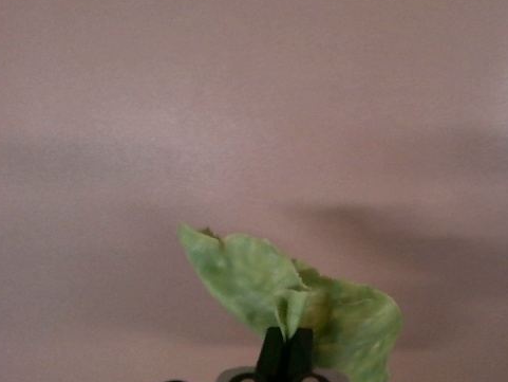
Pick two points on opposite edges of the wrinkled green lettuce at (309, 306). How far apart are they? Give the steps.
True size ≈ 9.9 cm
Edges: (179, 226), (386, 354)
Apparent size = √((386 - 179)² + (354 - 226)²) = 243 px
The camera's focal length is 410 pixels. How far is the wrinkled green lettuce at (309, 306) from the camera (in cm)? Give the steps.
Depth = focal length × true size / apparent size = 410 × 9.9 / 243 = 16.7 cm
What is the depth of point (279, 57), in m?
0.280
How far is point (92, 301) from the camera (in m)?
0.319
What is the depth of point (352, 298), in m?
0.165
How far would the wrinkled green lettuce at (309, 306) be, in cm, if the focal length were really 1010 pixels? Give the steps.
Depth = focal length × true size / apparent size = 1010 × 9.9 / 243 = 41.1 cm
